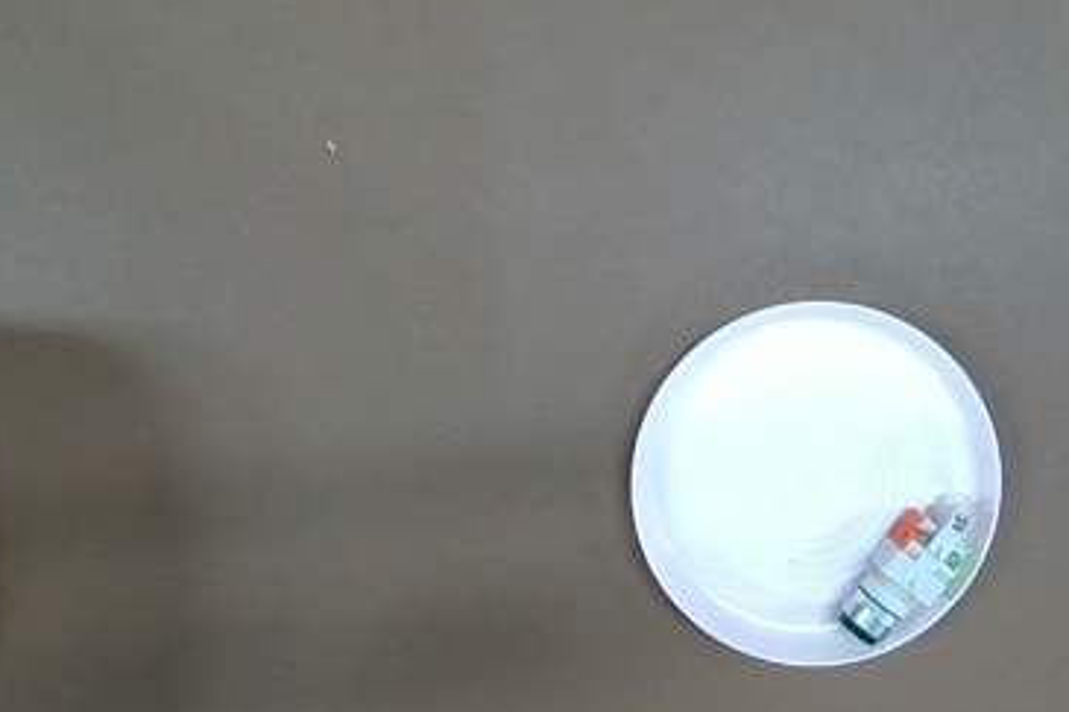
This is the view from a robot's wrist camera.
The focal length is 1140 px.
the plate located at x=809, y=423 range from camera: 57.5cm
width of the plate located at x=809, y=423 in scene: 18.5cm
